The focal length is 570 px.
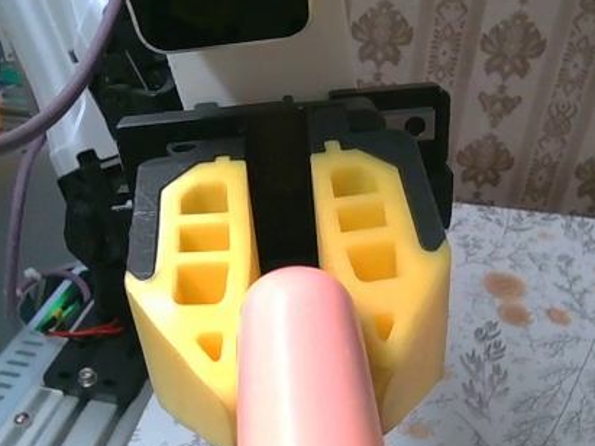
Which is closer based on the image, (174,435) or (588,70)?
(174,435)

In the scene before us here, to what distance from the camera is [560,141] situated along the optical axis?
0.663 meters

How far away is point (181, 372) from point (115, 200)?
0.310 m

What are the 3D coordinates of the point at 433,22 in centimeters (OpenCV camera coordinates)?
(14.7, -21.5, 62.5)

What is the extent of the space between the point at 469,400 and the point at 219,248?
34.4 centimetres

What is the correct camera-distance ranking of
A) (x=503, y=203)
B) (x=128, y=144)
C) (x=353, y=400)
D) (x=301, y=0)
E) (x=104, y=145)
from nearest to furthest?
1. (x=353, y=400)
2. (x=301, y=0)
3. (x=128, y=144)
4. (x=104, y=145)
5. (x=503, y=203)

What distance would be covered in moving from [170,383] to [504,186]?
2.180ft

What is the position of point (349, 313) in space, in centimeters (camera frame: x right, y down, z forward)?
(0.8, 1.5, 8.9)

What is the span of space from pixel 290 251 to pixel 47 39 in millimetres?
268

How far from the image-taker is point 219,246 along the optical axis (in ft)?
0.404

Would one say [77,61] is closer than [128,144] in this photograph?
No

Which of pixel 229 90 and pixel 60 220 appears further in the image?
pixel 60 220

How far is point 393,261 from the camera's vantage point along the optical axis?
117 millimetres

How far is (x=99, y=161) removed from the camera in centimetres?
38.3

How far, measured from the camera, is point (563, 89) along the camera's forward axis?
63.3 centimetres

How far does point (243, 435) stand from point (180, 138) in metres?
0.100

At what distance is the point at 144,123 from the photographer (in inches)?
6.18

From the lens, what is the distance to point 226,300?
10.9cm

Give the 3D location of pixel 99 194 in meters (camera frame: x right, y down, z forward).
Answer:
(-0.134, -0.018, 0.386)

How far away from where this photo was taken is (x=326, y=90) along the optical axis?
0.171 metres

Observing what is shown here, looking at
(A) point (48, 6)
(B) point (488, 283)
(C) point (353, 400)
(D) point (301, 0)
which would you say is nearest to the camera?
(C) point (353, 400)

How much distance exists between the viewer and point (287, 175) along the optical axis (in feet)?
0.524

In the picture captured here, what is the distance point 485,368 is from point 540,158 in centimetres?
34.3
